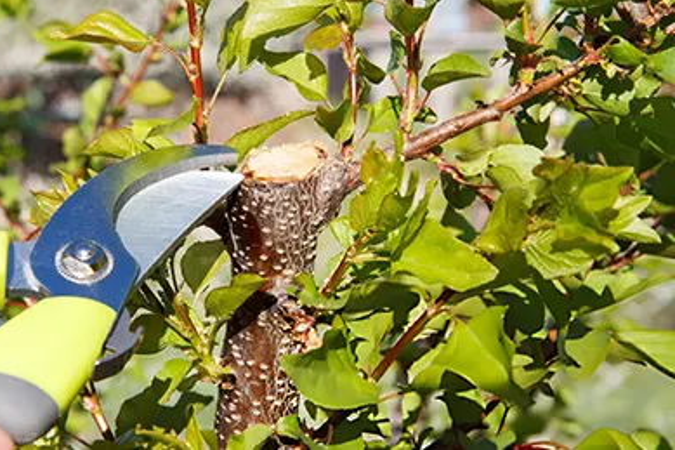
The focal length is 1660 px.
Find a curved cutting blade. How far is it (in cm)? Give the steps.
Location: (110, 212)
Edge pixels: (40, 282), (233, 150)
Apparent size = sqrt((233 - 40)^2 + (282 - 150)^2) = 234 px
Physical size: about 8.5 cm
Depth = focal length * physical size / apparent size = 1660 * 8.5 / 234 = 60.3 cm
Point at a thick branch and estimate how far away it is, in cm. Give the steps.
Location: (488, 112)
Edge pixels: (351, 179), (599, 54)
Apparent size = sqrt((599 - 351)^2 + (179 - 54)^2) = 278 px
Physical size: about 10.3 cm
Depth = focal length * physical size / apparent size = 1660 * 10.3 / 278 = 61.5 cm
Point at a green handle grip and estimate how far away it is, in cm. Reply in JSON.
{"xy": [14, 372], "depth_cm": 52.0}
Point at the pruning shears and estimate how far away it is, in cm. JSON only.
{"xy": [65, 289], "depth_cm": 57.2}
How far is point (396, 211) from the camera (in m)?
0.557
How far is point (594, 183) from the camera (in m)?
0.535
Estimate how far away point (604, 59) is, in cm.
59.2
